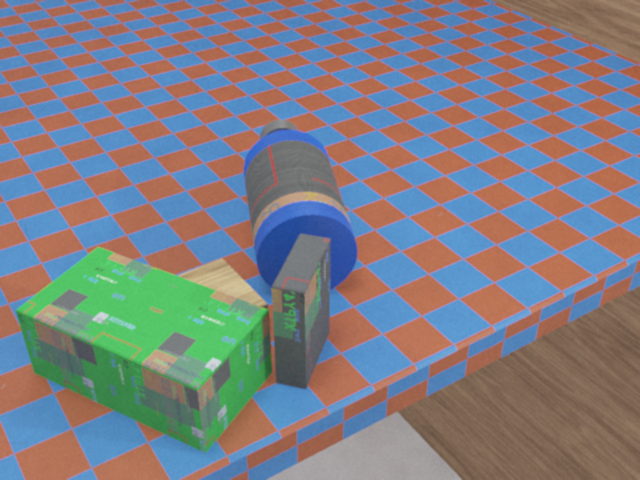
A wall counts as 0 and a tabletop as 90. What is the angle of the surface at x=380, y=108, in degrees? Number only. 90
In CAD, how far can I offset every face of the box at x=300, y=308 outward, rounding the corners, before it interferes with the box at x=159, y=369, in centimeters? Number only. 0.5
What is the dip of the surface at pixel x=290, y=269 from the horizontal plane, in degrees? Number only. 0
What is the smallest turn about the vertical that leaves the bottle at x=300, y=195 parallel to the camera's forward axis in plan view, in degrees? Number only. 9
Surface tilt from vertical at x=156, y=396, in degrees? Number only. 0
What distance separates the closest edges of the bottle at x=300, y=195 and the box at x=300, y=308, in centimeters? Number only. 2.8
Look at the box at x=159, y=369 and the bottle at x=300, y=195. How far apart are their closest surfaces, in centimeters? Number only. 4.8
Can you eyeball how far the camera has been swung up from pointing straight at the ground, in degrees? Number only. 54
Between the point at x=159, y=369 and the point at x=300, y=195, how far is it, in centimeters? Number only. 14.6
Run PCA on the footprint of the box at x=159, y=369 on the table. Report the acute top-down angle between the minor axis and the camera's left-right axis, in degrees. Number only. 61
